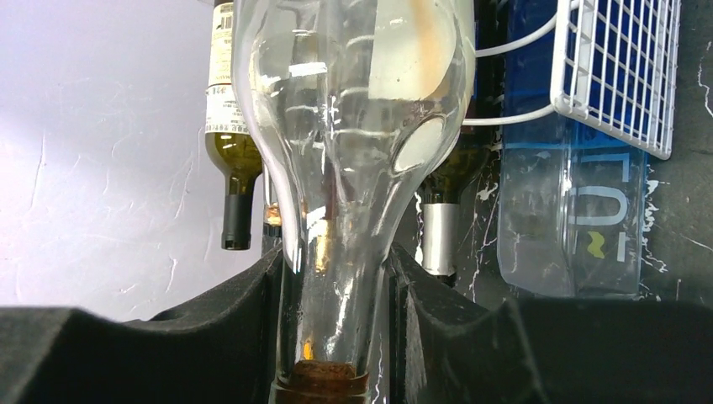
1. Which half of the picture (right or left) would you mask so that the black cap at pixel x=239, y=202 disappears?
left
2. If the frame stays fixed, which way must the picture move to put the black cap at pixel x=239, y=202 in the centre, right or left?
right
